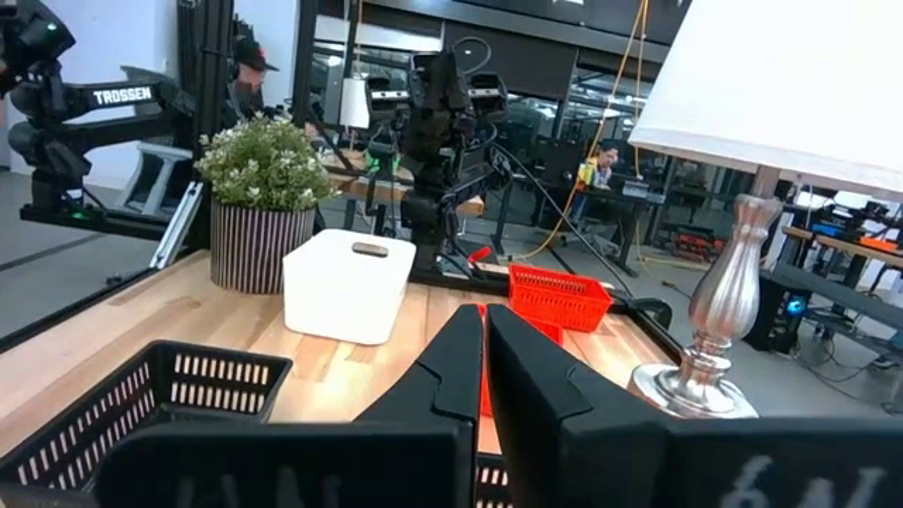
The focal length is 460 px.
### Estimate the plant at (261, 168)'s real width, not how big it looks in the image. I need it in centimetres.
Best guess: 13.4 cm.

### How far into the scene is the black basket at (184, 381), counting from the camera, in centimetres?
That's 36.8 cm.

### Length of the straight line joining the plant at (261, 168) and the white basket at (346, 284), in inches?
Roughly 8.0 in.

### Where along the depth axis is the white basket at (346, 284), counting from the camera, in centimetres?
51.1 cm or so.

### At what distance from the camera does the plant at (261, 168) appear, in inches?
23.0 in.

